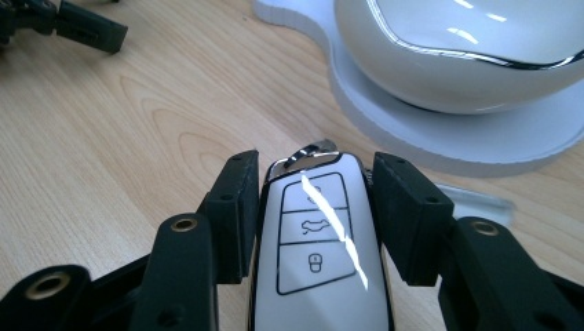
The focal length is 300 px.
* **real distance the glossy white bowl near (462, 55) to the white car key fob near (318, 255) (millimetres):** 96
* **real distance pixel (273, 294) to pixel (510, 21) (millimetres):** 215
* **real distance pixel (205, 240) to pixel (37, 69) (millimetres):** 248
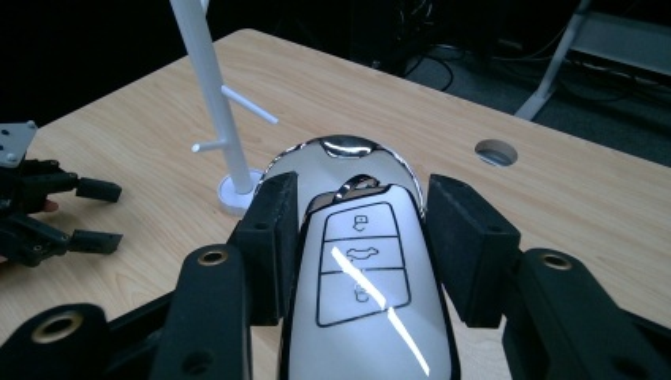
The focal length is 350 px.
* **real distance the white car key fob near (364, 277) to the stand near (208, 87) (millimetres):** 245
* **real distance pixel (341, 46) to pixel (415, 219) (millimetres):** 1616
* **real distance pixel (518, 46) to pixel (461, 276) (millimetres):** 2181
